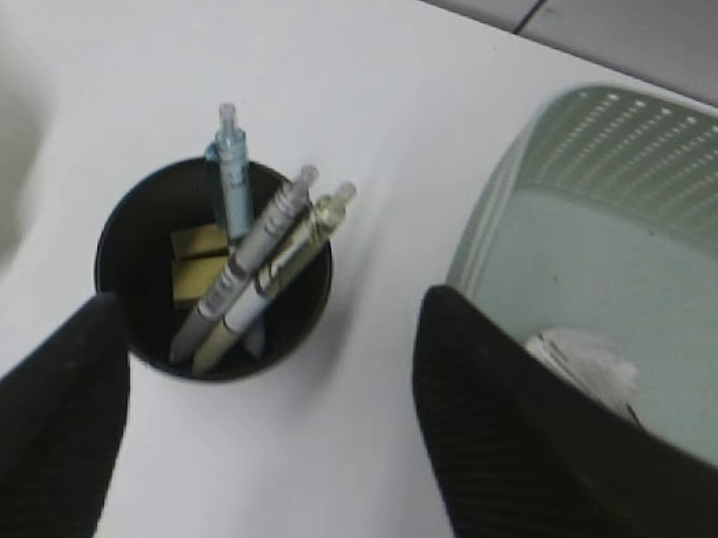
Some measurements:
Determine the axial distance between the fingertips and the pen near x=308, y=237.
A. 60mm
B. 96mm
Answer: A.
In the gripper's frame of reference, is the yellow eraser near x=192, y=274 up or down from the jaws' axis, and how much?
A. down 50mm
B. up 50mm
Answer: A.
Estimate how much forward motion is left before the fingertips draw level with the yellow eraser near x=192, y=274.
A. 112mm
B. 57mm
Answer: A.
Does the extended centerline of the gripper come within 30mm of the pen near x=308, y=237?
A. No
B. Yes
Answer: B.
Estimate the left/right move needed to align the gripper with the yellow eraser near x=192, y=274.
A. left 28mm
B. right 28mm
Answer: A.
